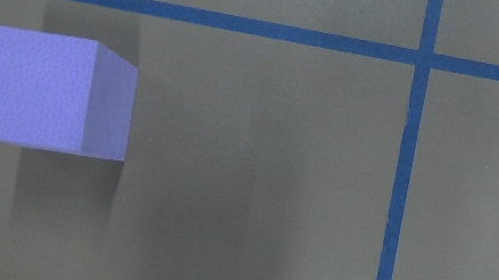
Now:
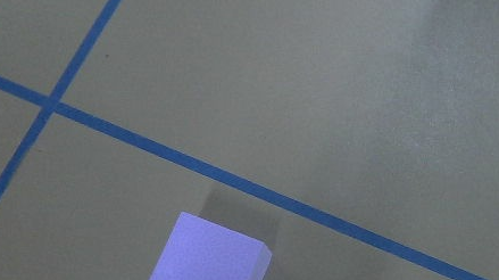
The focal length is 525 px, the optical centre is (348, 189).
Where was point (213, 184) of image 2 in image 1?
[47, 2]
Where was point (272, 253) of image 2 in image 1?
[137, 68]
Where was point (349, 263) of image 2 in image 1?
[231, 61]
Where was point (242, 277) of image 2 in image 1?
[82, 87]
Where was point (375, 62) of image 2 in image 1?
out of view
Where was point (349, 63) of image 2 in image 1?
out of view
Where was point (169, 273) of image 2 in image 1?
out of view
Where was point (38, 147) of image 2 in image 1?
out of view
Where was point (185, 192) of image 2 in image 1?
[17, 19]
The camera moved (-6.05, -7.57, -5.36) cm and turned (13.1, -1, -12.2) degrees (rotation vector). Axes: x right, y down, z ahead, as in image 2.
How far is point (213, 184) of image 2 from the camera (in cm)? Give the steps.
Same point in image 1: (47, 2)
Lens distortion: small
Corrected for the turn = (47, 2) rotated by (-13.1, 1, 12.2) degrees = (108, 76)
Disparity in y = 76 - 184 = -108 px
Pixels from centre = 76 - 189 = -113 px
Depth = (focal length * move down - pixels from centre * move ahead) / disparity = (525 * (-7.57) - (-113) * (-5.36)) / (-108) = (-3974.25 - 605.68) / (-108) = -4579.93 / (-108) = 42.4 cm
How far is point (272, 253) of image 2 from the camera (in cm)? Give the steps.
Same point in image 1: (137, 68)
Lens distortion: small
Corrected for the turn = (137, 68) rotated by (-13.1, 1, 12.2) degrees = (171, 151)
Disparity in y = 151 - 253 = -102 px
Pixels from centre = 151 - 189 = -38 px
Depth = (focal length * move down - pixels from centre * move ahead) / disparity = (525 * (-7.57) - (-38) * (-5.36)) / (-102) = (-3974.25 - 203.68) / (-102) = -4177.93 / (-102) = 41.0 cm
